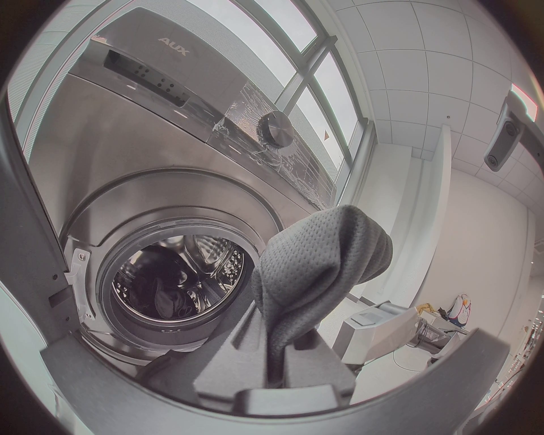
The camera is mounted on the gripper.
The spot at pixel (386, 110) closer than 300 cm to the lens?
Yes.

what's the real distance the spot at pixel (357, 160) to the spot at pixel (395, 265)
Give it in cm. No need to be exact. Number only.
179

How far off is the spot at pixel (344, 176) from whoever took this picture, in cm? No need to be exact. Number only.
211

